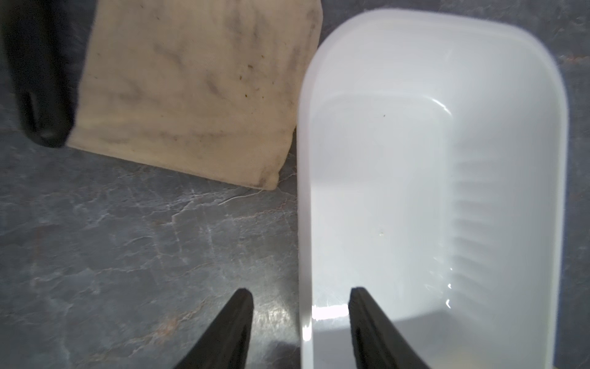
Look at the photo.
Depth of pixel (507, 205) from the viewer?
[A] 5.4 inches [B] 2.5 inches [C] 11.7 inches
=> [A] 5.4 inches
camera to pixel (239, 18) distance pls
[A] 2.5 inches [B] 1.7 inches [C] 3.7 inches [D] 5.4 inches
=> [D] 5.4 inches
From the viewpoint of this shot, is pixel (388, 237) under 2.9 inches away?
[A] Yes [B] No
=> [B] No
